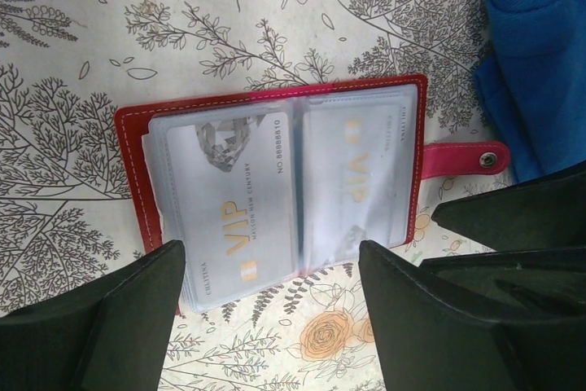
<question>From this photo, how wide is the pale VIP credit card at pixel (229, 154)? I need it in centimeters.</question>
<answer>Something like 5.5 cm.</answer>
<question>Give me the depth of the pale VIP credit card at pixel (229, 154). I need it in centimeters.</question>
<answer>Its depth is about 15.0 cm.</answer>
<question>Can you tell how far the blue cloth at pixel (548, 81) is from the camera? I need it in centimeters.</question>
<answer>18.7 cm, roughly.</answer>
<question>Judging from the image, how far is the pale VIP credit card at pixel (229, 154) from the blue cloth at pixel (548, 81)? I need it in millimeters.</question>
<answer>About 177 mm apart.</answer>
